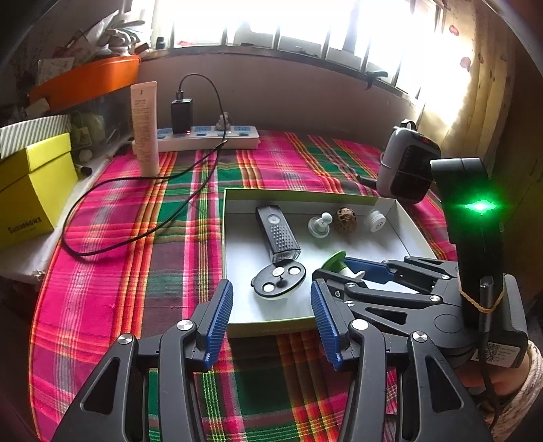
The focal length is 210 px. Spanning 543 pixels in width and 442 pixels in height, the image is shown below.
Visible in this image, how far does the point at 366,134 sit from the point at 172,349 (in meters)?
0.736

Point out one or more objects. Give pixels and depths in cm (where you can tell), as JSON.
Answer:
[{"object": "cream tube", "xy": [144, 130], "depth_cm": 22.7}, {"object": "yellow box", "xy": [30, 190]}, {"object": "white power strip", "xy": [207, 138], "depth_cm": 34.7}, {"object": "orange tub", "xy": [88, 78]}]

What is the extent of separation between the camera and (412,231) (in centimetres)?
23.5

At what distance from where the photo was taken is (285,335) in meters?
0.154

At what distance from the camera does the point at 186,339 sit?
0.227ft

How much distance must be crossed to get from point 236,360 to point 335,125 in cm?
64.0

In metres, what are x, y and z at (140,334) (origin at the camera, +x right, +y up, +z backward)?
(-0.107, -0.084, -0.131)

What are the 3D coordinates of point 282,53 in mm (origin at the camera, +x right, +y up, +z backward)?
(28, 466, -403)

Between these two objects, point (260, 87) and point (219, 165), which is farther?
point (260, 87)

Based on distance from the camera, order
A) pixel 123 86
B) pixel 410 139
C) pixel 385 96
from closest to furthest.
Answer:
pixel 410 139
pixel 123 86
pixel 385 96

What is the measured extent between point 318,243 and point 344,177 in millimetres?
191

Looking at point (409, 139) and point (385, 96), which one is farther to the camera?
point (385, 96)

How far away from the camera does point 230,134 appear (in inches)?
14.38

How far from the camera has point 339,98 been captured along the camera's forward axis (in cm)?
50.4

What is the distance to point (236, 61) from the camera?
15.70 inches

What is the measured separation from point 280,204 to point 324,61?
1.630 feet

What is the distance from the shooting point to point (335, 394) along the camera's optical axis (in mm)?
121

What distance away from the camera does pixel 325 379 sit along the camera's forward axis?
13.0 centimetres
